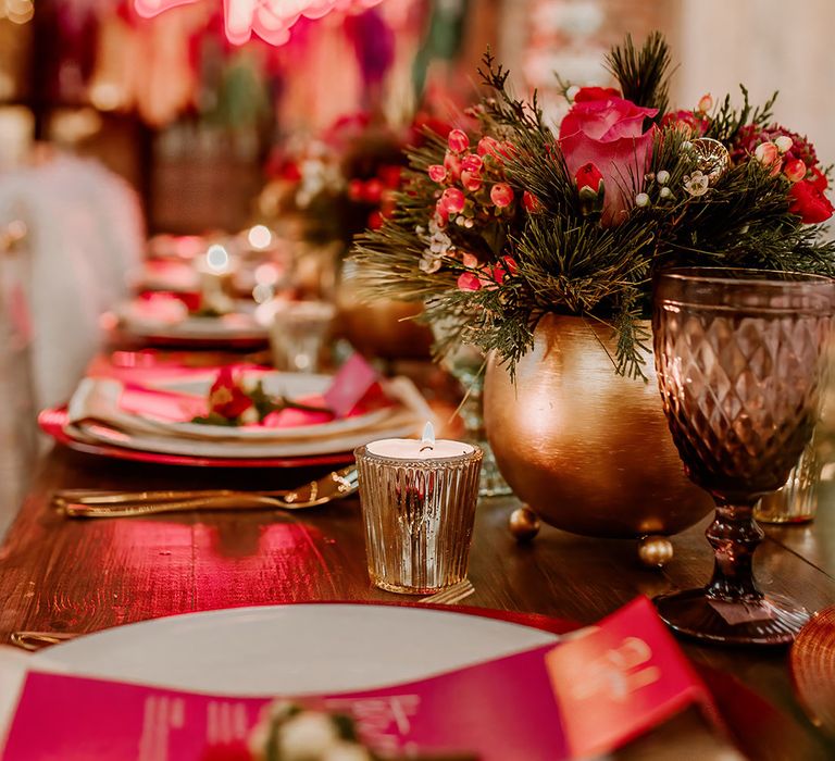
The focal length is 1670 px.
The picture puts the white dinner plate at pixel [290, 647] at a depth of 26.0 in.
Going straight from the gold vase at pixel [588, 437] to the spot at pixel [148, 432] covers 12.8 in.
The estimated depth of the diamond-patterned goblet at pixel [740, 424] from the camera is 28.4 in.
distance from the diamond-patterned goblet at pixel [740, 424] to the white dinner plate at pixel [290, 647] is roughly 8.5 in
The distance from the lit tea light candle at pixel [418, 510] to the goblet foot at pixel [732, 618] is 6.1 in.
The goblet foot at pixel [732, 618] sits 29.2 in from the camera.
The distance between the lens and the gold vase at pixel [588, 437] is 32.8 in.
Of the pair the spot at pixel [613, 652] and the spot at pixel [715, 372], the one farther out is the spot at pixel [715, 372].
